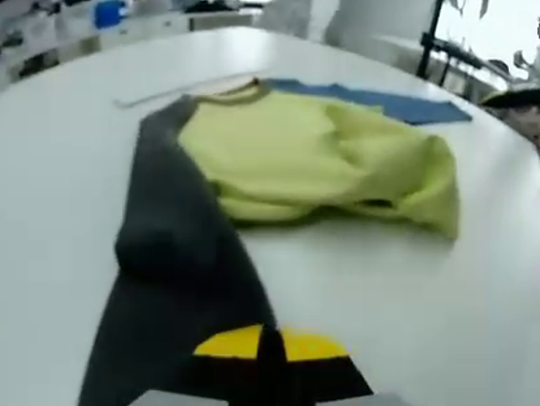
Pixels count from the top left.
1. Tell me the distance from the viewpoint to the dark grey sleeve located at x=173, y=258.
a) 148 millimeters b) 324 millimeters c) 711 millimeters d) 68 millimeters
a) 148 millimeters
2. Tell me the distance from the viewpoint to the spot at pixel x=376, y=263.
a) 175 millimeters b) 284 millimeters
a) 175 millimeters
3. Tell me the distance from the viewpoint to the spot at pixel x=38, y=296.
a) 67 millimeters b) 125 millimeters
b) 125 millimeters
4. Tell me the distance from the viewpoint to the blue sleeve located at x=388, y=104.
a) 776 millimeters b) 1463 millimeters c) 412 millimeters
c) 412 millimeters
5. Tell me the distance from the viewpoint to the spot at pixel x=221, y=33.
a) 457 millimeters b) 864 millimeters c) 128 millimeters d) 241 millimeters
b) 864 millimeters
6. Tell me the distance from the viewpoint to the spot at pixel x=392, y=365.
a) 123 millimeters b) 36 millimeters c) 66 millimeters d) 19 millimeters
a) 123 millimeters
